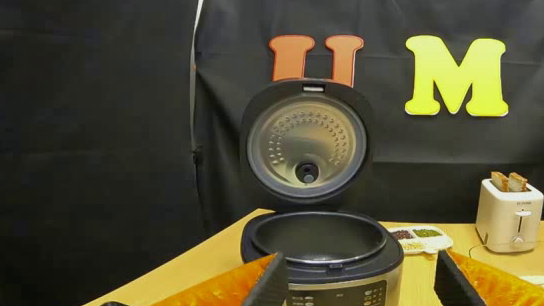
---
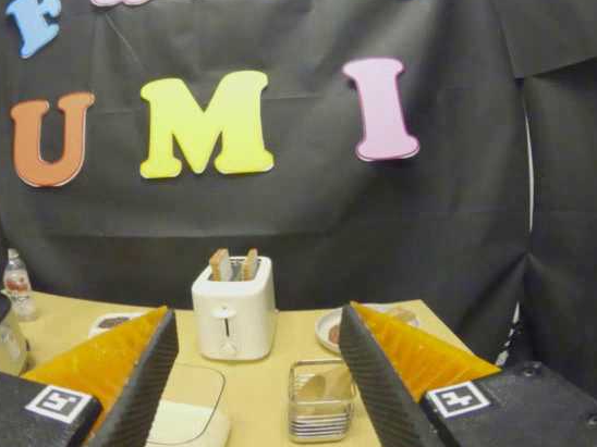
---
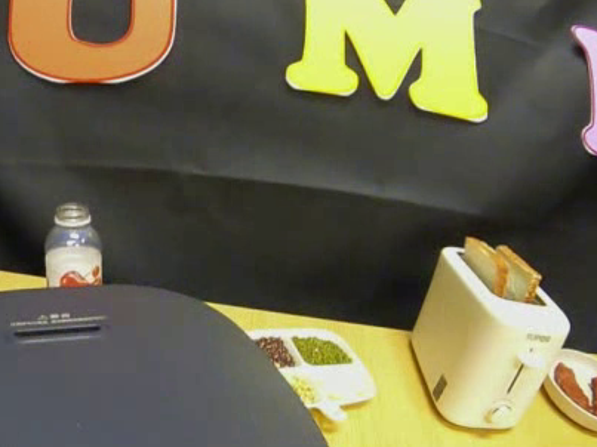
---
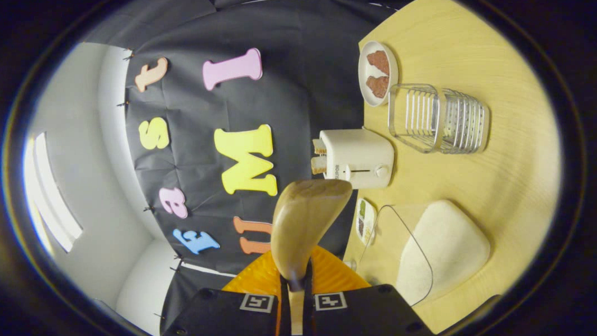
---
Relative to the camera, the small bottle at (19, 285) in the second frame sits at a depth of 59.3 centimeters.
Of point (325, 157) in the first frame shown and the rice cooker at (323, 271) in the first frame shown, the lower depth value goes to the rice cooker at (323, 271) in the first frame shown.
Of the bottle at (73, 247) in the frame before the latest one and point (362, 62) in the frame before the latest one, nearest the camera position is the bottle at (73, 247) in the frame before the latest one.
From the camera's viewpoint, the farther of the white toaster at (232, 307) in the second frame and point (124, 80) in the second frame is point (124, 80) in the second frame.
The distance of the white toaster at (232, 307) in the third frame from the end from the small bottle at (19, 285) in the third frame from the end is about 51.2 centimeters.
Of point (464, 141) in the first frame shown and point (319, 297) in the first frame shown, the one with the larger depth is point (464, 141) in the first frame shown.
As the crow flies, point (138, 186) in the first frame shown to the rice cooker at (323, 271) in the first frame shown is 81.4 centimeters.
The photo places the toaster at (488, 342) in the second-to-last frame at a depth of 44.2 centimeters.
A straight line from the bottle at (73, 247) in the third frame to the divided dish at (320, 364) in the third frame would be 32.5 centimeters long.
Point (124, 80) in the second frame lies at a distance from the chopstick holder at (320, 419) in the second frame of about 100.7 centimeters.
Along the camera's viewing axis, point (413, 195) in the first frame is 90.9 centimeters out.
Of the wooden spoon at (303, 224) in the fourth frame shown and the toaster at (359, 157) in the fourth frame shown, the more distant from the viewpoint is the toaster.
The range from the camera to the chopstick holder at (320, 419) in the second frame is 35.2 centimeters.
